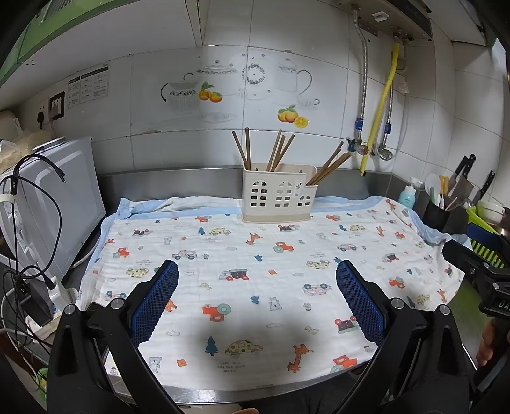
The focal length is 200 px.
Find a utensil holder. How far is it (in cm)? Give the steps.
Location: (279, 196)
Edges: (278, 222), (280, 164)
Size in pixels = √((280 − 278)² + (222 − 164)²) = 58 px
Physical size ≈ 15.5 cm
Distance from the camera = focal length × physical size ÷ size in pixels = 200 × 15.5 ÷ 58 = 53.4 cm
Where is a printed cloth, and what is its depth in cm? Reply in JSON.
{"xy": [257, 311], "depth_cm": 28.5}
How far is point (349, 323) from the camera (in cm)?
25.9
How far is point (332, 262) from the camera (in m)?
0.39
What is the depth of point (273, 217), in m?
0.51
